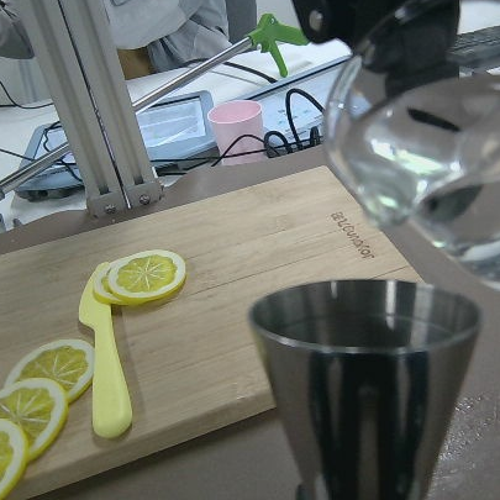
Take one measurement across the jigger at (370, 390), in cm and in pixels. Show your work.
Physical size ≈ 3.4 cm
Edges: (272, 390), (458, 390)
Size in the image = 458 − 272 = 186 px
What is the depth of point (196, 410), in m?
0.335
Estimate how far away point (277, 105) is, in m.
0.929
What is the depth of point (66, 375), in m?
0.363
